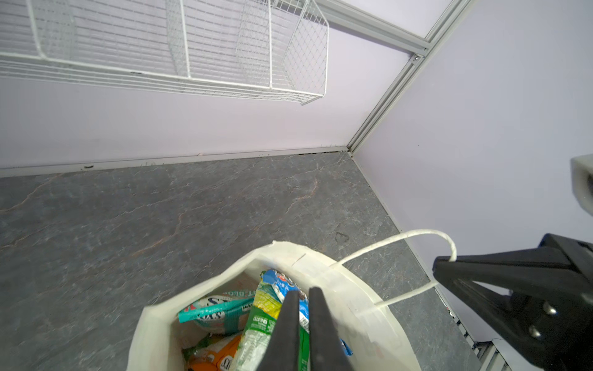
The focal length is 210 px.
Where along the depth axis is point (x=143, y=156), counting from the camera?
About 50.1 centimeters
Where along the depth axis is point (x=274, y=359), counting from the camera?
About 5.8 centimeters
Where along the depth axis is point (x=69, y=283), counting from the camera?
About 32.9 centimeters
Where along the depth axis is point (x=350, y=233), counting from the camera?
About 61.3 centimeters
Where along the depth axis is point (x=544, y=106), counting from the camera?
About 46.6 centimeters
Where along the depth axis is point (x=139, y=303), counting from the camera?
About 34.8 centimeters
